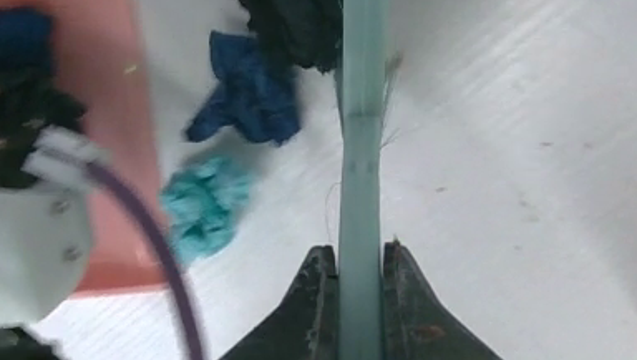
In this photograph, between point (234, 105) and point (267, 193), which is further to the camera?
point (267, 193)

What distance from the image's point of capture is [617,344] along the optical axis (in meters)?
0.33

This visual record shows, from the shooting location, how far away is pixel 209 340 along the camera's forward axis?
0.36 m

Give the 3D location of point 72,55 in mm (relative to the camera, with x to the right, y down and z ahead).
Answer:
(-102, -52, 305)

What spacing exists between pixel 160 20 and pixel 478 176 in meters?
0.15

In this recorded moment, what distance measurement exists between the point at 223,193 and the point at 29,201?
0.08 metres

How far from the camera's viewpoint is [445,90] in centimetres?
28.5

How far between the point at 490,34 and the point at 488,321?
0.14 meters

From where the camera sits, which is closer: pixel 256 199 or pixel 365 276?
pixel 365 276

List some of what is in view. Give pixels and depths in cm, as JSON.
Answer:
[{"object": "teal brush", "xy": [362, 19], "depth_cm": 12.4}]

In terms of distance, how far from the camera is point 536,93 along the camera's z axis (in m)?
0.28

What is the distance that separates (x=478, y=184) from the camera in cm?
30.1

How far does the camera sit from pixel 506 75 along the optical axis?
278mm

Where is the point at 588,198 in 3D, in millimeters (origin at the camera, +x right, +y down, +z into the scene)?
(114, 8, 295)

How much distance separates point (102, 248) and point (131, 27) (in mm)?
109

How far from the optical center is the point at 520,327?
0.33 meters

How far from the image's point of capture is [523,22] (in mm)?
268

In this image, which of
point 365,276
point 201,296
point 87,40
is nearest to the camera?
point 365,276
